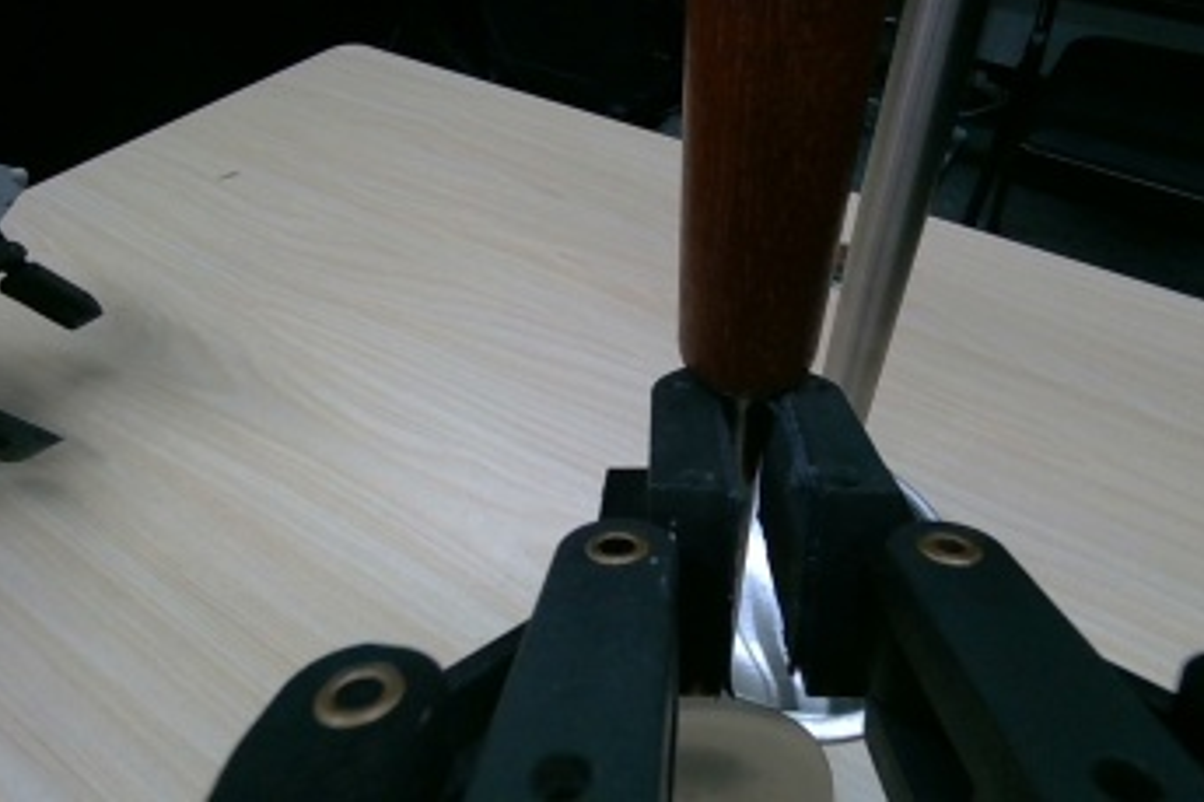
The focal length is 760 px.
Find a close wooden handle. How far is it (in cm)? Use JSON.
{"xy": [782, 15], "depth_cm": 6.6}
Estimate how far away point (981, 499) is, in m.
0.37
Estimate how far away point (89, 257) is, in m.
0.50
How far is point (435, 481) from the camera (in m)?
0.38
